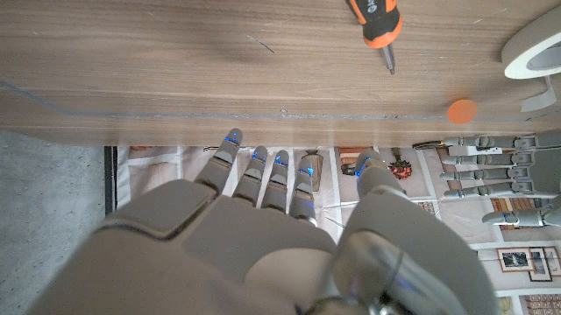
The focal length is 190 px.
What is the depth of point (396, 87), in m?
0.33
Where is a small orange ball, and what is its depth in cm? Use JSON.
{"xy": [462, 110], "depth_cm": 37.5}
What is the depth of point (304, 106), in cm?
38.4
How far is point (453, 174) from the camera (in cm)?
70.9
